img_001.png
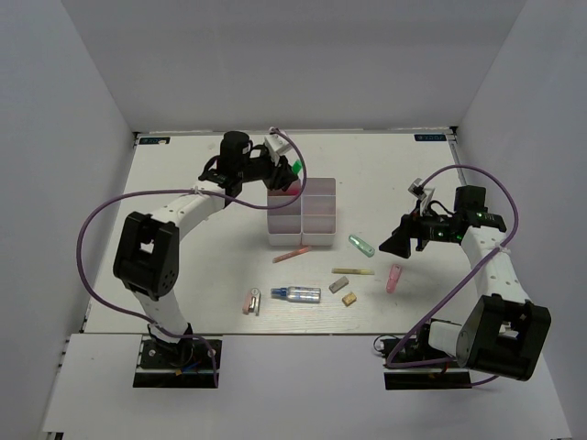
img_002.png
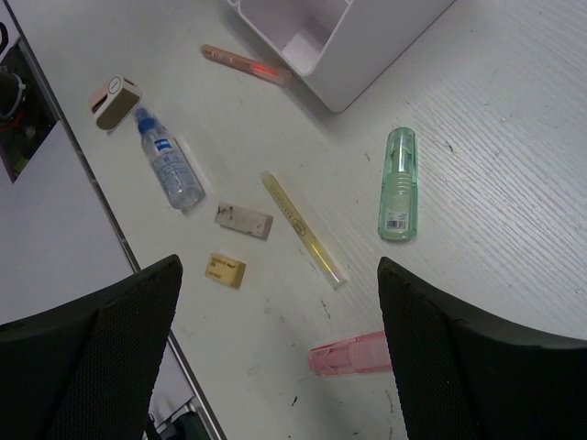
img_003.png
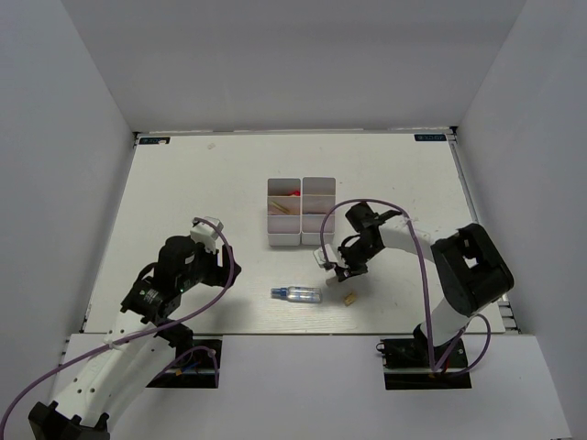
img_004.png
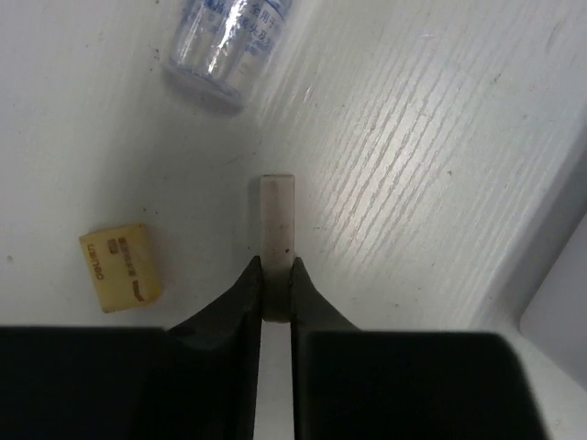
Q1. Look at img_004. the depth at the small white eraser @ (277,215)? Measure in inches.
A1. 5.2

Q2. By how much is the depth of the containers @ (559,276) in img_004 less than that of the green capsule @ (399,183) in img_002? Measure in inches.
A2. 4.6

